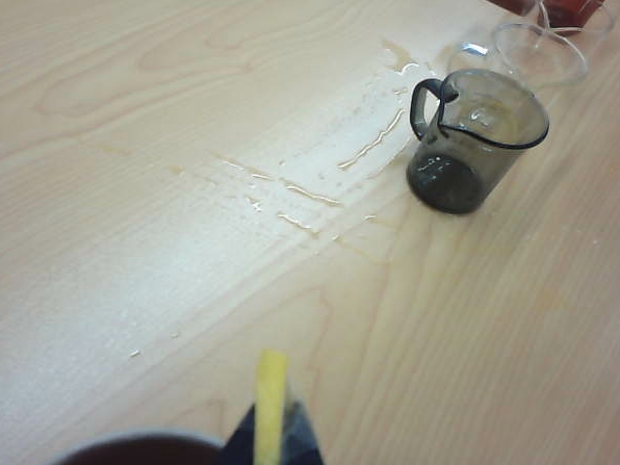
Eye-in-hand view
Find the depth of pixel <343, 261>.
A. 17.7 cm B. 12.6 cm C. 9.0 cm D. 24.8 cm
D
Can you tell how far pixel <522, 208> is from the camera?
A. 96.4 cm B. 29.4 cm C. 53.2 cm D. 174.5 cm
B
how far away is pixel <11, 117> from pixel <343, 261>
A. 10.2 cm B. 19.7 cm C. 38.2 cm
B
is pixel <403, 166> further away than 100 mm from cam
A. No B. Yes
B
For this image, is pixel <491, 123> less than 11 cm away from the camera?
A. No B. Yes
A
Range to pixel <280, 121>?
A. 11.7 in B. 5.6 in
A
